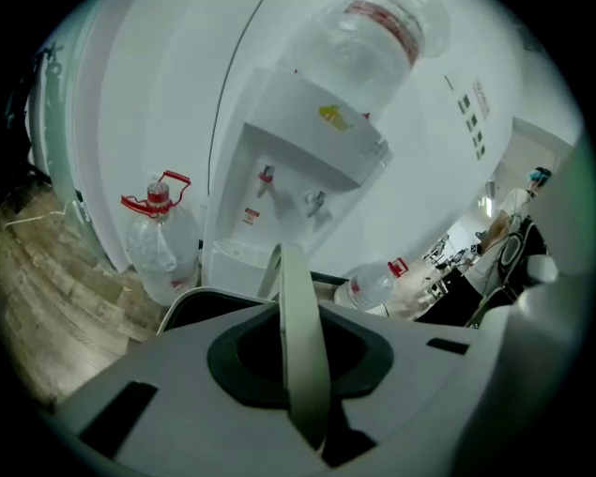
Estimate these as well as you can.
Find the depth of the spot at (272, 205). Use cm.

30.1 cm or so.

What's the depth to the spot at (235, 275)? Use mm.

414 mm.

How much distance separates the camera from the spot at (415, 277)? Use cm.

Around 220.0 cm.

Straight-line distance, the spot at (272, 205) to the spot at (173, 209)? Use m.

They're about 0.285 m apart.

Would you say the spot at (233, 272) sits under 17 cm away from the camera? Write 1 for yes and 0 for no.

0

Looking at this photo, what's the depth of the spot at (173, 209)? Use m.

About 0.308 m from the camera.

